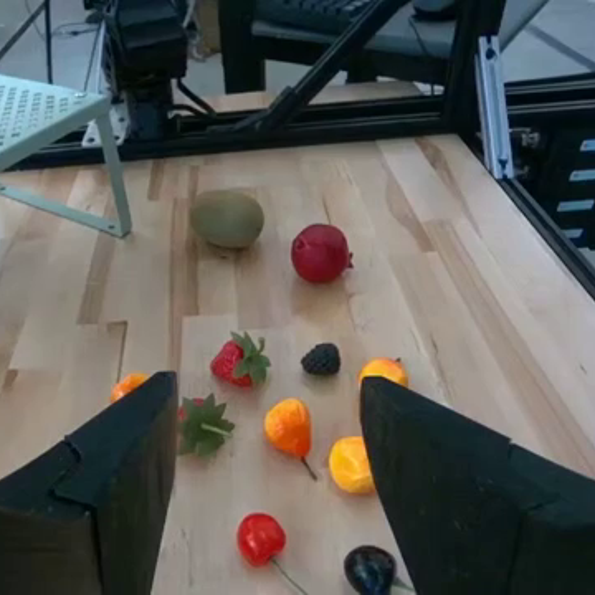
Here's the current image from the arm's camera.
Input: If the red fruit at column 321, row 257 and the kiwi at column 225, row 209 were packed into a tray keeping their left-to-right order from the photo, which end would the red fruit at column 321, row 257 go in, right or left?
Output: Right.
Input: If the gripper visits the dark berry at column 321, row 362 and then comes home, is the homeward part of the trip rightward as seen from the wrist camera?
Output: No.
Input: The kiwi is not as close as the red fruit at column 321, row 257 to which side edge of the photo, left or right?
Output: Right.
